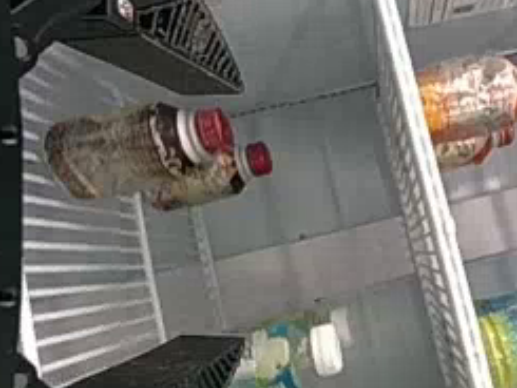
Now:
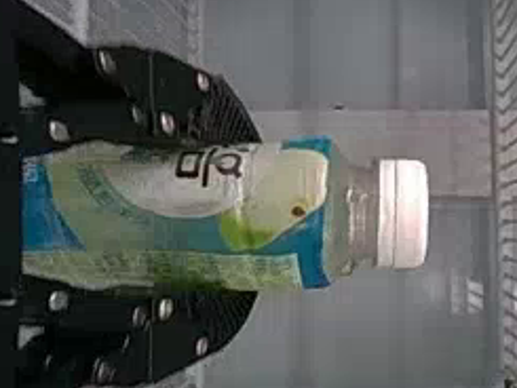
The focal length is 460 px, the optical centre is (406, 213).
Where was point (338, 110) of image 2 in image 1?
[302, 241]
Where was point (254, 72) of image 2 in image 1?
[240, 227]
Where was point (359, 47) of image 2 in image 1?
[306, 193]
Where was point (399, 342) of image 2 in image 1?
[377, 385]
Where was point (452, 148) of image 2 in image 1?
[382, 248]
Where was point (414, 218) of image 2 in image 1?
[327, 348]
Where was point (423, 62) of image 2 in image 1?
[351, 192]
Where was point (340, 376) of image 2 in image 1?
out of view
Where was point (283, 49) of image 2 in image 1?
[256, 207]
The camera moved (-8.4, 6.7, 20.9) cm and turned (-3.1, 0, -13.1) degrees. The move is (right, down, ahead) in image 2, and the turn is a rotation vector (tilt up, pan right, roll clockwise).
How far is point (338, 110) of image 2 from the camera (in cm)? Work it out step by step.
Same point in image 1: (302, 241)
Lens distortion: small
With the camera's turn undone = (302, 241) rotated by (3.1, 0, 13.1) degrees = (301, 192)
Parallax in y = 192 - 110 = 82 px
Pixels from centre = 192 - 213 = -21 px
Depth = (focal length * move down - pixels from centre * move ahead) / parallax = (460 * 6.7 - (-21) * 20.9) / 82 = (3082 - (-438.9)) / 82 = 3520.9 / 82 = 42.9 cm
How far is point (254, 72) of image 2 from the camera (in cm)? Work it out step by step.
Same point in image 1: (240, 227)
Lens distortion: small
With the camera's turn undone = (240, 227) rotated by (3.1, 0, 13.1) degrees = (244, 164)
Parallax in y = 164 - 72 = 92 px
Pixels from centre = 164 - 213 = -49 px
Depth = (focal length * move down - pixels from centre * move ahead) / parallax = (460 * 6.7 - (-49) * 20.9) / 92 = (3082 - (-1024.1)) / 92 = 4106.1 / 92 = 44.6 cm
